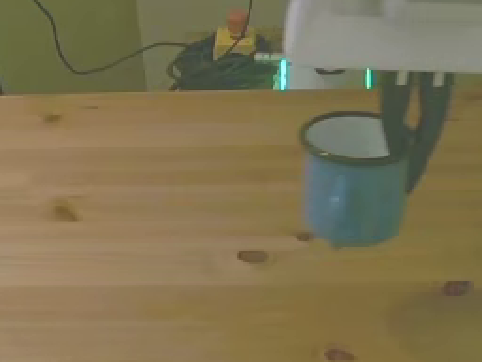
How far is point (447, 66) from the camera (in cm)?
54.3
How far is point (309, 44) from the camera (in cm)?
53.4
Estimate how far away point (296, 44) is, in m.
0.533
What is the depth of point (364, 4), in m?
0.529
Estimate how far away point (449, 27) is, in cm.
53.2
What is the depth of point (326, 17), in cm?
52.9
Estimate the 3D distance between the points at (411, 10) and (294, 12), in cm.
8.3
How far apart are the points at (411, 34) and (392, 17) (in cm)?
1.9
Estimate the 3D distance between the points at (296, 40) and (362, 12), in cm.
5.0
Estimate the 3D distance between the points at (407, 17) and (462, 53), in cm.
4.9
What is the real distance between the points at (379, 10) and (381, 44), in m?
0.024
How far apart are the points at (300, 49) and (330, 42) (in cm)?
2.2
